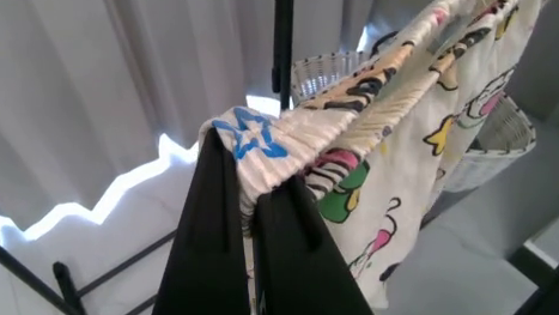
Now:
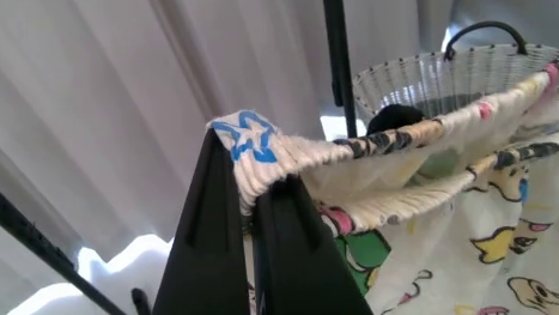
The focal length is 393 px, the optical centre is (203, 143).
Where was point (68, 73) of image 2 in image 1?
out of view
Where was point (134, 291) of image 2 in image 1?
[56, 265]
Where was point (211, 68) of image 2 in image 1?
[152, 41]
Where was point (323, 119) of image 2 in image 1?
[249, 99]
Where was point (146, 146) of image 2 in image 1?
[77, 115]
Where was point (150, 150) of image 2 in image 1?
[81, 119]
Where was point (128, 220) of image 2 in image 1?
[50, 188]
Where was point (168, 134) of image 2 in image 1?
[101, 104]
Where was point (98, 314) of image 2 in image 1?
[14, 286]
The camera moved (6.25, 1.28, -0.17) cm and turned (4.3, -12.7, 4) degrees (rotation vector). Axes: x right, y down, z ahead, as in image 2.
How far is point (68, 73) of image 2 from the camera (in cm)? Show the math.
Same point in image 1: out of view, so can't triangulate
Depth ≈ 97.3 cm
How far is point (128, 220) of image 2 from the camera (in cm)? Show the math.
Same point in image 1: (50, 188)
Lens distortion: small
With the camera's turn undone = (50, 188) rotated by (-4.3, 12.7, -4) degrees = (147, 222)
Parallax in x = 147 − 128 = 19 px
Pixels from centre = 147 − 203 = -56 px
Depth = (focal length × move right − pixels from centre × move ahead) / parallax = (393 × 6.25 − (-56) × (-0.17)) / 19 = (2456.25 − 9.52) / 19 = 2446.73 / 19 = 128.8 cm
